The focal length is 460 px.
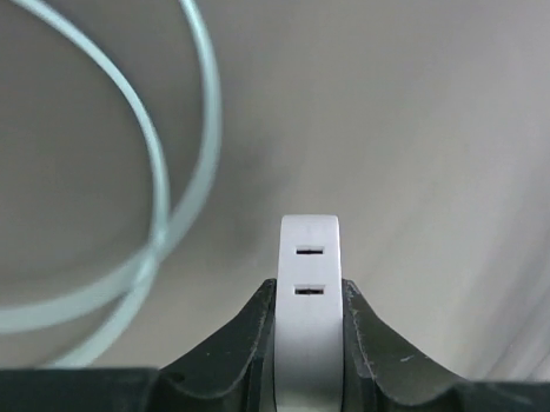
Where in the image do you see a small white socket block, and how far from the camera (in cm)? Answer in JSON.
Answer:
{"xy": [310, 325], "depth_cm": 10.7}

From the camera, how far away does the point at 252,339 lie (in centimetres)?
9.4

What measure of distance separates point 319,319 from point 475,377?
0.254ft

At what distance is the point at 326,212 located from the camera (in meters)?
0.203

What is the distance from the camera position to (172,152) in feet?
0.499

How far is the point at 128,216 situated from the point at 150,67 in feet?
0.154

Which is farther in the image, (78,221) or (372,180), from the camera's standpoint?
(372,180)

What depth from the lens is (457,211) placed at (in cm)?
26.3

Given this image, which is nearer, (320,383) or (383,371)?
(383,371)

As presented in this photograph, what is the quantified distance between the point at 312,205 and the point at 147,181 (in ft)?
0.240

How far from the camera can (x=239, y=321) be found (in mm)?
106

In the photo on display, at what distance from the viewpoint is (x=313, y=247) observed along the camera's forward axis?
0.415ft

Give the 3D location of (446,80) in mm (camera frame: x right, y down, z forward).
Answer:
(80, -59, 213)

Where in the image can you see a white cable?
[159,183]

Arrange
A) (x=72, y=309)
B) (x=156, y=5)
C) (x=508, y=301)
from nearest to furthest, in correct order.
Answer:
1. (x=156, y=5)
2. (x=72, y=309)
3. (x=508, y=301)

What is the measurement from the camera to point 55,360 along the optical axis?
158mm

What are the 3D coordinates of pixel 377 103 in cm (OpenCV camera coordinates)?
(4.3, -4.3, 19.4)

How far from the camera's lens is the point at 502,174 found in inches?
10.84

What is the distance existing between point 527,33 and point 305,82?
14.2cm
